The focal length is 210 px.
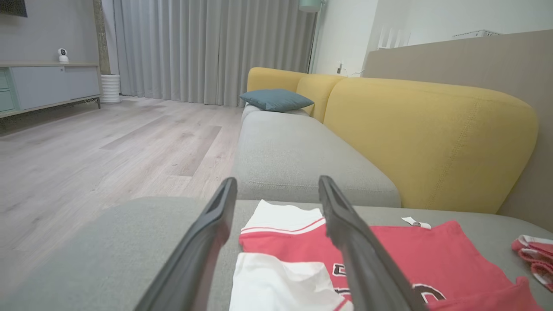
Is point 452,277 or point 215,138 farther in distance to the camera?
point 215,138

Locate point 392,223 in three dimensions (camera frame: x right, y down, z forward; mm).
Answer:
(239, 121, 429)

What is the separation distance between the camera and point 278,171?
2.160 feet

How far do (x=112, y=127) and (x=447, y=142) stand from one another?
2401 mm

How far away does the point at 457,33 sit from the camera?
1.17 meters

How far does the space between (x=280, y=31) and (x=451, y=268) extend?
3.73 meters

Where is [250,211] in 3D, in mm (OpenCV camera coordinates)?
(-52, 96, 433)

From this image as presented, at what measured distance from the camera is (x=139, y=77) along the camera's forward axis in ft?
10.95

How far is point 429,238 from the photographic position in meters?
0.39

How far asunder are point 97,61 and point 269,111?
2.56 meters

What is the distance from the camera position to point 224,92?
355.9 cm

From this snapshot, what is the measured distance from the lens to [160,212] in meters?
0.39

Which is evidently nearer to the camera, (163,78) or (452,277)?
(452,277)

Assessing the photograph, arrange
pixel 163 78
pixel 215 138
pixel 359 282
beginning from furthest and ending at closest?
pixel 163 78, pixel 215 138, pixel 359 282

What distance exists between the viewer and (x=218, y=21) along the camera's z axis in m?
3.14

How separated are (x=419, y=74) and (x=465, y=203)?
815mm

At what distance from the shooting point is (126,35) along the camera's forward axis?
10.142 feet

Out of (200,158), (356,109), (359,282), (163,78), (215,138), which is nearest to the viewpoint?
(359,282)

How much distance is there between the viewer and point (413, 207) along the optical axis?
0.69 meters

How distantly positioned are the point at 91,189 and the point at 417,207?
141.8 centimetres

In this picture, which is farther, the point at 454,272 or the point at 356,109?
the point at 356,109

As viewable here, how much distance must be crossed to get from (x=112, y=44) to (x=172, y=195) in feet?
11.04

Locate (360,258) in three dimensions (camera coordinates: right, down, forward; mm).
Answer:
(27, 29, 66)
